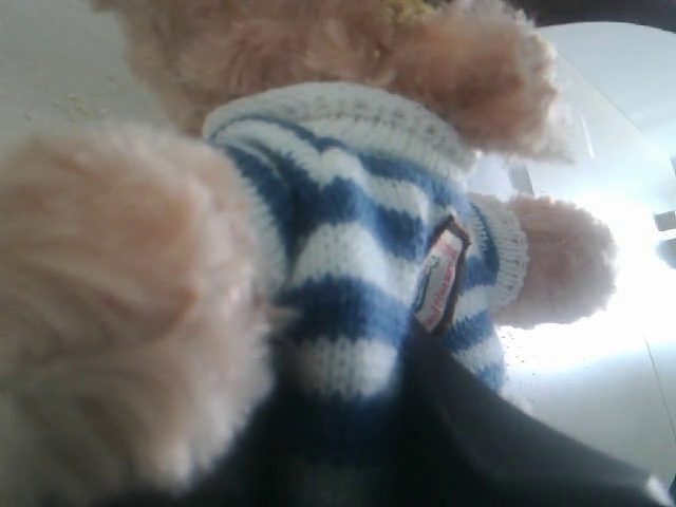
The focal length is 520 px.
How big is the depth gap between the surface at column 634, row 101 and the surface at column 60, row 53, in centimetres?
101.8 cm
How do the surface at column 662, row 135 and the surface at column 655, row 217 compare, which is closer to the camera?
the surface at column 655, row 217
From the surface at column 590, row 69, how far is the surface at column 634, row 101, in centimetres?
27.6 cm
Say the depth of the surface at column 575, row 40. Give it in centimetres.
94.8 cm
